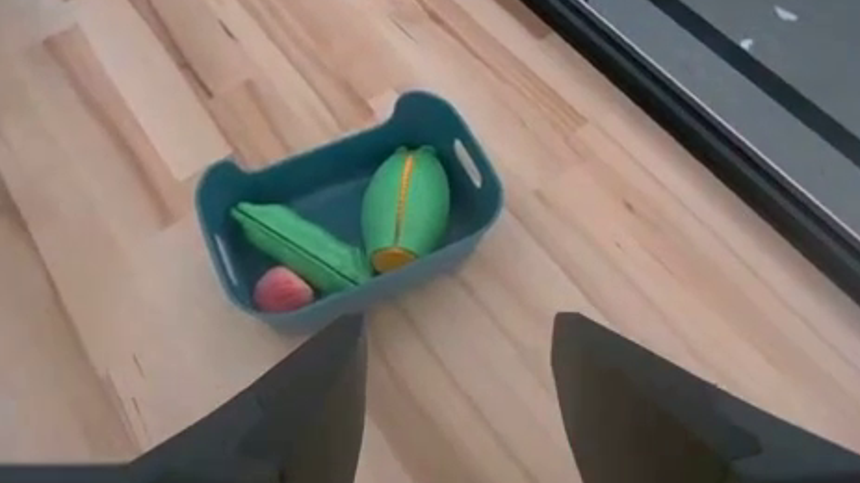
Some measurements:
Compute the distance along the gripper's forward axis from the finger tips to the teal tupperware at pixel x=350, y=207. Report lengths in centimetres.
27.1 cm.
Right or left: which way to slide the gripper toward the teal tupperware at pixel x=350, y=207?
Left.
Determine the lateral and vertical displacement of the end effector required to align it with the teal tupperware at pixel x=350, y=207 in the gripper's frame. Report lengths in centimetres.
5.0 cm left and 6.7 cm down.
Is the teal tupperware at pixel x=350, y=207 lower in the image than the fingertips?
No.
